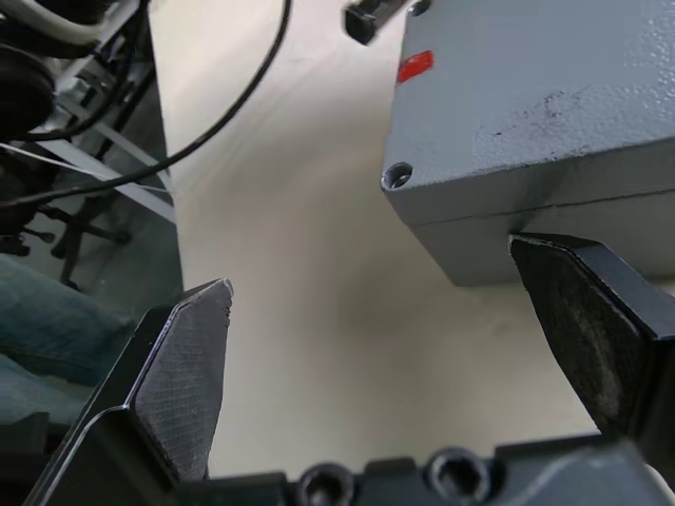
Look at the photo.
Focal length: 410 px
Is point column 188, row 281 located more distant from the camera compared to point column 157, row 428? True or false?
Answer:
true
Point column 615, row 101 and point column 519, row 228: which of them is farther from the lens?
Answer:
point column 519, row 228
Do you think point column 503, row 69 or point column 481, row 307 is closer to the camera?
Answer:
point column 503, row 69
